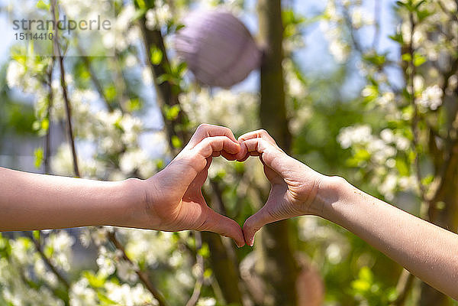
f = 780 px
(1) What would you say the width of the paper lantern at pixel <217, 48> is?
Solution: Approximately 0.28 metres.
